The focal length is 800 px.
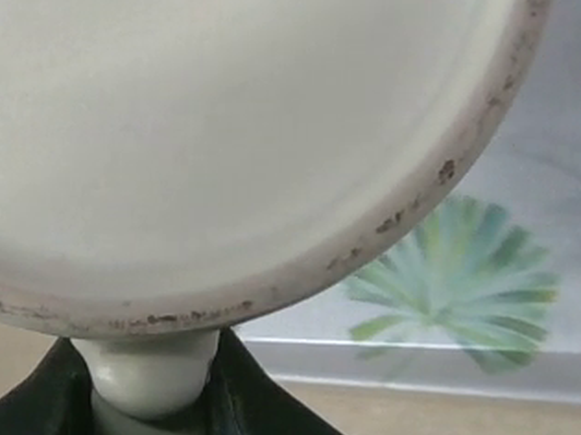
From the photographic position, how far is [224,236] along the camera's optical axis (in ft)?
0.288

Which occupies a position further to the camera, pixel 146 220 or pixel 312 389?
pixel 312 389

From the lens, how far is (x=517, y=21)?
0.290 ft

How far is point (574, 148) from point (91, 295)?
196mm

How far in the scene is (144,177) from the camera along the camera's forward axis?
8.7 cm

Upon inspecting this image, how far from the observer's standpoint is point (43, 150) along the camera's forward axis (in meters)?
0.087

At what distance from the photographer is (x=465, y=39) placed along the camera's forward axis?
8.9cm

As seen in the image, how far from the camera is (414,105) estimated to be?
8.9 cm

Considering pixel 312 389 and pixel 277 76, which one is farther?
pixel 312 389

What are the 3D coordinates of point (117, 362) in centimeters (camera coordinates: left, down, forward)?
(2.2, 1.8, 9.8)

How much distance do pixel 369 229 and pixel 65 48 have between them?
0.127 feet

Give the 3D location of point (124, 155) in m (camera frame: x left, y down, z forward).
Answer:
(0.018, -0.007, 0.087)

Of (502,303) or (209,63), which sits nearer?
(209,63)

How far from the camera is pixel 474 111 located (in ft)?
0.291

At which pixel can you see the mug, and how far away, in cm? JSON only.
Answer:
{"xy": [137, 30], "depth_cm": 8.7}

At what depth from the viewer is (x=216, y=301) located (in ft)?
0.285
